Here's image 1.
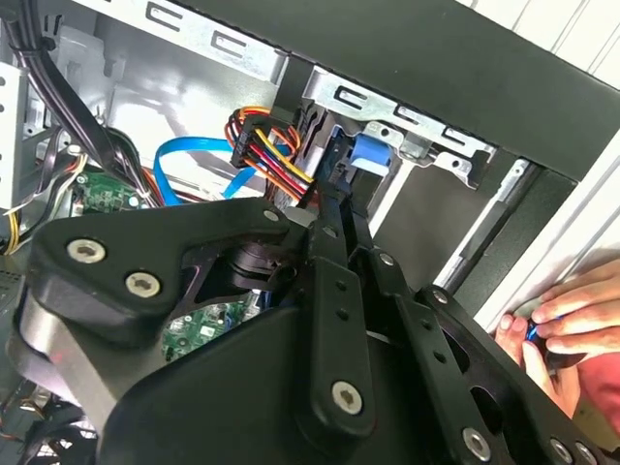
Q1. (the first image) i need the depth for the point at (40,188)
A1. approx. 9.5 in

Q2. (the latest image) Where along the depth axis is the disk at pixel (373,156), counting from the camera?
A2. approx. 6.5 in

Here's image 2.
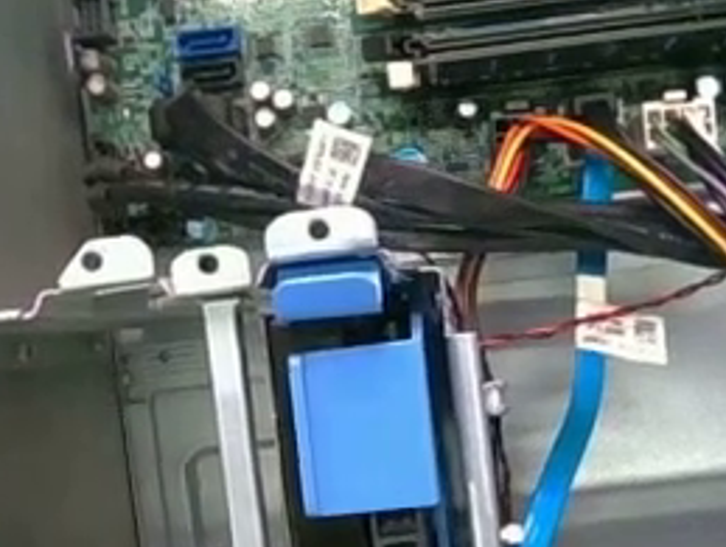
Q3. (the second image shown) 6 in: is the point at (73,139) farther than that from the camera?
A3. yep

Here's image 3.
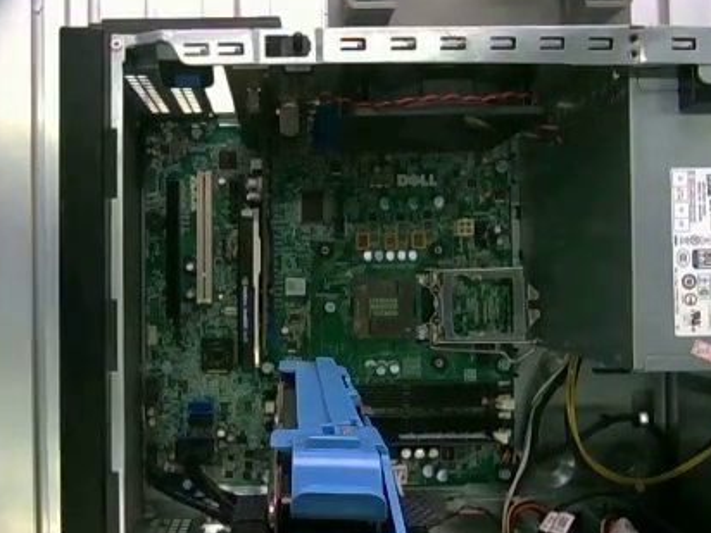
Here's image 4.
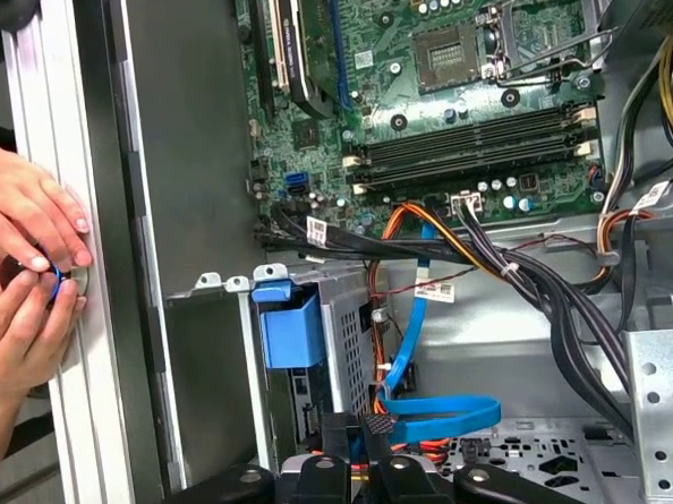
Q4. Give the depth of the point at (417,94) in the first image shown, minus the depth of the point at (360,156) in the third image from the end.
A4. -4.0 in

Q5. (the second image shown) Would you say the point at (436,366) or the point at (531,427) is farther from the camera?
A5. the point at (531,427)

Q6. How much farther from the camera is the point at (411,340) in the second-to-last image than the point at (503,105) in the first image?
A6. 12.4 in

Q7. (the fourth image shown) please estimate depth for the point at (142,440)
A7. approx. 8.3 in

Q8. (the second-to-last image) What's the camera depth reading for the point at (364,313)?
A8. approx. 17.9 in

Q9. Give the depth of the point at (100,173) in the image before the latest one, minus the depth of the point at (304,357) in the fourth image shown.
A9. 3.5 in

